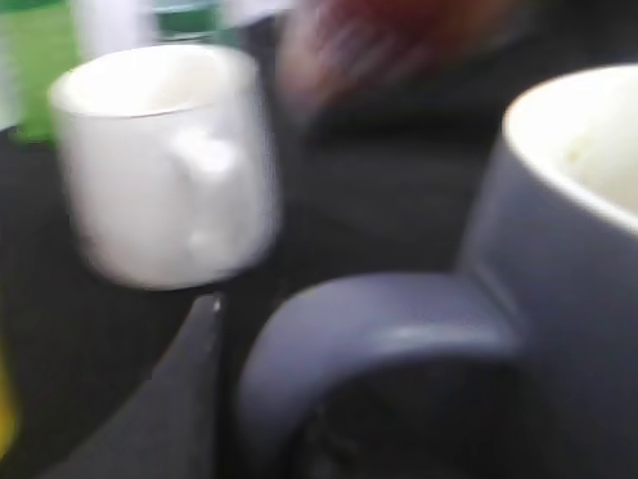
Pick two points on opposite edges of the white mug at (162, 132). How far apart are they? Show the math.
Real size ~ 11.7 cm
Opposite edges: (146, 48), (193, 286)
Size in the image = sqrt((193 - 146)**2 + (286 - 48)**2) = 243 px
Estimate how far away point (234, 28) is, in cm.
61.5
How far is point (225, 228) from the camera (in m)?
0.259
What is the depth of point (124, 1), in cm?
51.9
